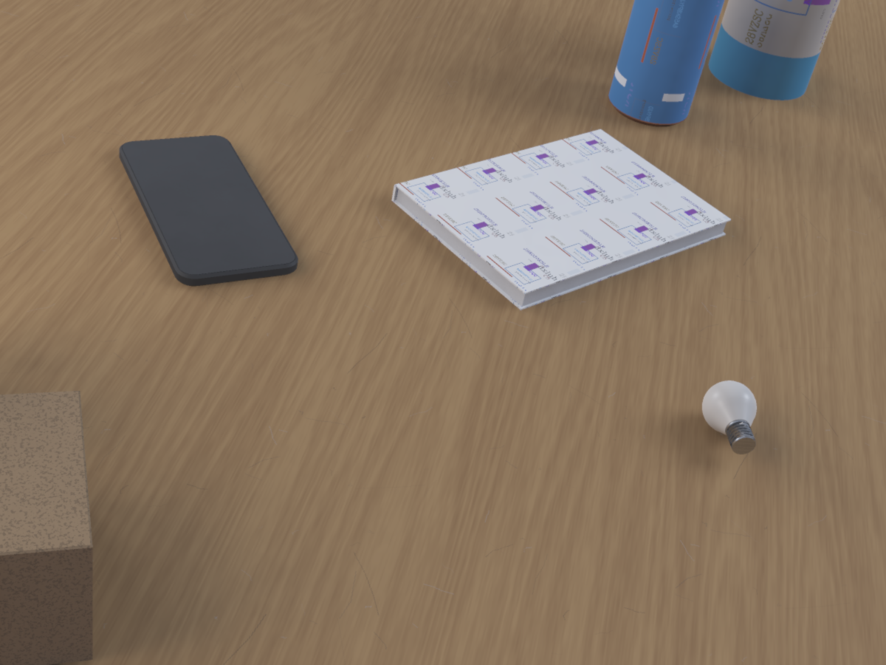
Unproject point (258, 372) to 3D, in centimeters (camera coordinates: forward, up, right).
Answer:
(70.1, -2.2, -10.1)

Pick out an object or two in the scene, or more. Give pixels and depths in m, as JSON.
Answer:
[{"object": "phone", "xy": [206, 210], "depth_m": 0.801}]

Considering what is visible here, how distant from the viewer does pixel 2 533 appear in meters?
0.491

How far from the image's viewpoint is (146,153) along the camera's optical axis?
2.762 feet

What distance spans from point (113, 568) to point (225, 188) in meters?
0.318

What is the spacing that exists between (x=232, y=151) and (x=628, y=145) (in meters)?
0.311

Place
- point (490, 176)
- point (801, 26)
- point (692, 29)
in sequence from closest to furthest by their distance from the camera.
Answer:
point (490, 176) < point (692, 29) < point (801, 26)

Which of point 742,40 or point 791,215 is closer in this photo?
point 791,215

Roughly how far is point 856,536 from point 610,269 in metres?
0.241

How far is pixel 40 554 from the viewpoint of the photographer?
0.489 m

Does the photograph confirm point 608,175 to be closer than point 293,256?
No

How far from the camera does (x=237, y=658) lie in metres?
0.550

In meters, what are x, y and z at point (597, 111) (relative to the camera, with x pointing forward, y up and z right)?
(1.018, 0.176, 0.124)

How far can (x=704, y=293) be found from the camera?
2.745 ft

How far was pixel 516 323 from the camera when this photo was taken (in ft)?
2.546

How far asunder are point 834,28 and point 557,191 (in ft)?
1.689

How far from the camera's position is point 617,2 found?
1205 mm

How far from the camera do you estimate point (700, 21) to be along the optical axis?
3.144 feet
